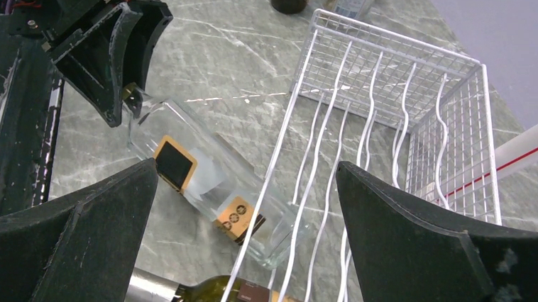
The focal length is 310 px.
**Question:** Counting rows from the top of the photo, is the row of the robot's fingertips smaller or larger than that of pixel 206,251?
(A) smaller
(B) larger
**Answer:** (A)

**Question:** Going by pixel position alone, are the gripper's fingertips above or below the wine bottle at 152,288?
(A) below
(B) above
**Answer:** (B)

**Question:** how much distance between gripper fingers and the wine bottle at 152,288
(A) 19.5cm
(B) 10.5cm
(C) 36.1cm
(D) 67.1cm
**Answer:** (A)

